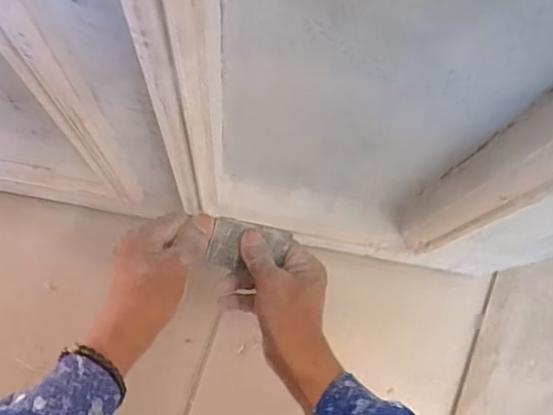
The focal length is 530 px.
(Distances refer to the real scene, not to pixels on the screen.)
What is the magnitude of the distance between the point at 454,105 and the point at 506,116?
30mm

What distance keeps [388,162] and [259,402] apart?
32.0 cm

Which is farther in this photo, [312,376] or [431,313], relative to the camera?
[431,313]

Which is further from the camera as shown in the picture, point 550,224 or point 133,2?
point 550,224

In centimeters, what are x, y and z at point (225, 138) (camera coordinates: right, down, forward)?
(-3.6, -4.9, 38.0)

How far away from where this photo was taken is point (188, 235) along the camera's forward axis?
1.500 ft

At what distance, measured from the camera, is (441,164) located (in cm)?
36.7

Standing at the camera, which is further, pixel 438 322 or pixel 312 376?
pixel 438 322

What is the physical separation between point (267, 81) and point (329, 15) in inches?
2.89

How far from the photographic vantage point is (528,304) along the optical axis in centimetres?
60.7

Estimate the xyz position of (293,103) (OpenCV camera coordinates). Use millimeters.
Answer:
(10, -61, 311)

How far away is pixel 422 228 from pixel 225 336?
25.8cm

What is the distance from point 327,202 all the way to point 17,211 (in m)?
0.368

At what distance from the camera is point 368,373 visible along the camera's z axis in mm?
582

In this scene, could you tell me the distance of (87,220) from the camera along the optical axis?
23.91 inches

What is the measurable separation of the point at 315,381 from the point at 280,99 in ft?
0.752

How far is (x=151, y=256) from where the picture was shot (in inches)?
16.99

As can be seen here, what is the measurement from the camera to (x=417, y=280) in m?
0.612

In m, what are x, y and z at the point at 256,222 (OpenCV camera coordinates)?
(-0.018, 0.013, 0.479)

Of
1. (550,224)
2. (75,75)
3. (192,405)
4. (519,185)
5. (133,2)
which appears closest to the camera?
(133,2)

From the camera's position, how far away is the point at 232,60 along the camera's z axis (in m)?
0.275

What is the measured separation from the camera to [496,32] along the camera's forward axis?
22.1 centimetres

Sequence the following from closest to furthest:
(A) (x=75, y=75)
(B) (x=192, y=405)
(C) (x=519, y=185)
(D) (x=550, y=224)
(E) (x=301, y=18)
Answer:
(E) (x=301, y=18), (A) (x=75, y=75), (C) (x=519, y=185), (D) (x=550, y=224), (B) (x=192, y=405)
